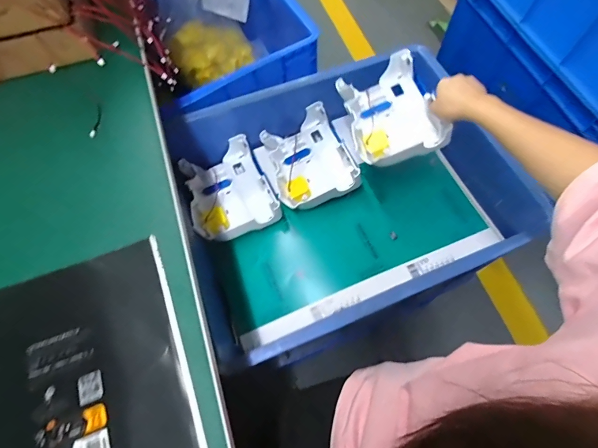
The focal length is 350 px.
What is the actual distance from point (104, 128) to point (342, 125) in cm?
40.5

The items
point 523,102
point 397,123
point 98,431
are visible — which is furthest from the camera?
point 523,102

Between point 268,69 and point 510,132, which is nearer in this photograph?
point 510,132

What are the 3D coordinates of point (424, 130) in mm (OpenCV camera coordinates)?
(213, -160, 588)

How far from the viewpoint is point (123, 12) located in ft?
1.415

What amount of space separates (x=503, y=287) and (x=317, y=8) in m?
1.406

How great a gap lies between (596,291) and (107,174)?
2.100ft

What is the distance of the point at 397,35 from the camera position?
5.130 feet

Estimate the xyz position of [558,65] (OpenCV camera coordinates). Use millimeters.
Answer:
(474, -291, 629)

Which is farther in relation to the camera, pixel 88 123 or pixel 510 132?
pixel 88 123

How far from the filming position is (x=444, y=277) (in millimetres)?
494

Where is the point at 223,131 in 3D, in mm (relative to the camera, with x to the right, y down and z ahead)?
(-143, -176, 664)

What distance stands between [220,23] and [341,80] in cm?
42.4

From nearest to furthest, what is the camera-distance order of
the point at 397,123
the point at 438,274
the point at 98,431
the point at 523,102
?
the point at 98,431, the point at 438,274, the point at 397,123, the point at 523,102

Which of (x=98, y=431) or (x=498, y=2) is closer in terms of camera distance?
(x=98, y=431)

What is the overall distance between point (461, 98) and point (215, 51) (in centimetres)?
60.5

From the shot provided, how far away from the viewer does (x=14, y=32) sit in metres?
0.362

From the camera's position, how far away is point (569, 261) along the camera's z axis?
0.998ft

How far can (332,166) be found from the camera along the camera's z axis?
25.48 inches

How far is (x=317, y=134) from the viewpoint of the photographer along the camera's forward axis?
695 millimetres

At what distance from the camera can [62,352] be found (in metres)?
0.284

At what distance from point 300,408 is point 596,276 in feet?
1.240

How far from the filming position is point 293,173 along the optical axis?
0.652 metres
